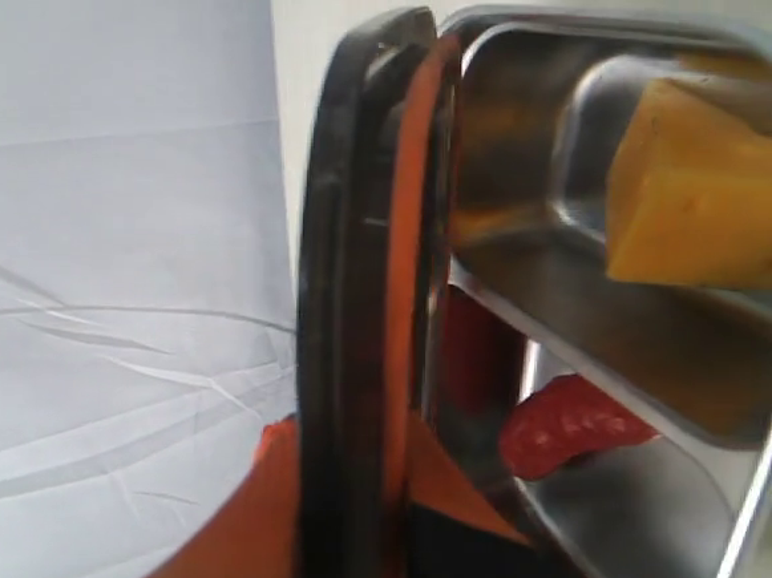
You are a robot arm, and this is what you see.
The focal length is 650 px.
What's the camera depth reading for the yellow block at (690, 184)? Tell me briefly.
Somewhere near 6.2 in.
